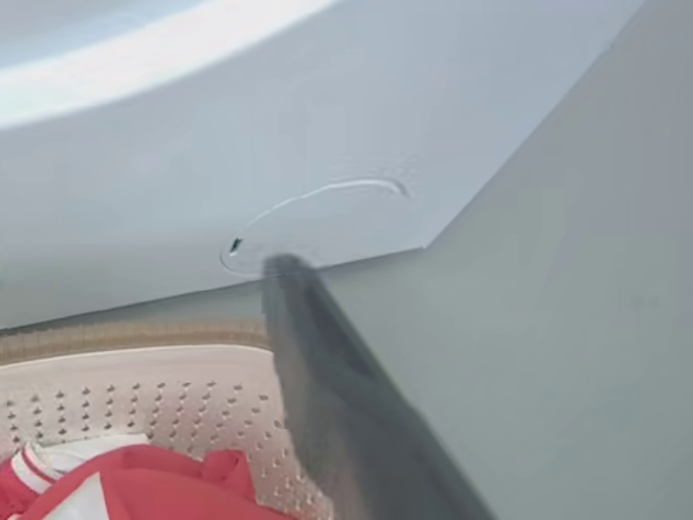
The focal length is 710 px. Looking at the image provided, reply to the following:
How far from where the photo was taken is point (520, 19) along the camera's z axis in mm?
326

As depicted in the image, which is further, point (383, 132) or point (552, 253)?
point (552, 253)

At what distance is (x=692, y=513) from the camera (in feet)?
1.803

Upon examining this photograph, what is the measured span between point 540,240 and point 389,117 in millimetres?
310

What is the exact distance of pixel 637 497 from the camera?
54.1cm

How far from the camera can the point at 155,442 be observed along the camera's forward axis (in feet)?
1.299

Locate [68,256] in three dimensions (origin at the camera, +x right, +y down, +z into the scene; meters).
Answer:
(-0.145, -0.001, 0.360)

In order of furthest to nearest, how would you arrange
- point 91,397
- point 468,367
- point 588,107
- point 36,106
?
point 588,107, point 468,367, point 91,397, point 36,106

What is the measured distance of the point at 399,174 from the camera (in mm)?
408

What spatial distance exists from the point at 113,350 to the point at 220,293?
0.172m

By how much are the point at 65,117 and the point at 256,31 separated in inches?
3.22

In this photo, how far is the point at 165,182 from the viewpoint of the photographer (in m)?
0.330

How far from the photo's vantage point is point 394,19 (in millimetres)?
290

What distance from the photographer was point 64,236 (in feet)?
1.113

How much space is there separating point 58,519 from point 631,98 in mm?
647

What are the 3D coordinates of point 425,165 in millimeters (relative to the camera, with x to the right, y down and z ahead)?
(40, -51, 413)

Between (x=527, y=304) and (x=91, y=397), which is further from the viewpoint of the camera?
(x=527, y=304)

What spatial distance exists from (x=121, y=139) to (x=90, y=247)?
9.2cm

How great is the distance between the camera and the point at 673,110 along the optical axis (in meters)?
0.758

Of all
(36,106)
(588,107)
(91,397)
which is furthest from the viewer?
(588,107)

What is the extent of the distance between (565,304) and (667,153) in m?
0.211

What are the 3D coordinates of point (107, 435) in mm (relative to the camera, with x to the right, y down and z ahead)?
(-128, 98, 376)

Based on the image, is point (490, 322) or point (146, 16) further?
point (490, 322)
